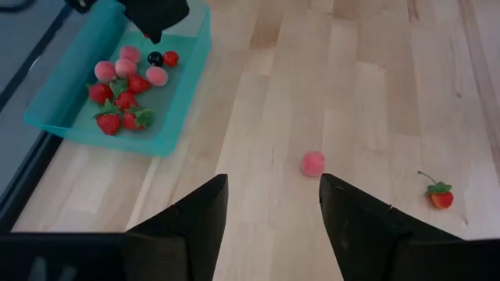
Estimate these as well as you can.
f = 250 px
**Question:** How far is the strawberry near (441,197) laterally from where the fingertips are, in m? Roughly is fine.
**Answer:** Close to 0.23 m to the right.

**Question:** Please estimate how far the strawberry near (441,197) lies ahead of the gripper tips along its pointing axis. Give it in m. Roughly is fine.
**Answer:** Around 0.18 m forward.

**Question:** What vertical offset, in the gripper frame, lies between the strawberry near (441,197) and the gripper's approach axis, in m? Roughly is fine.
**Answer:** 0.12 m down in the wrist view.

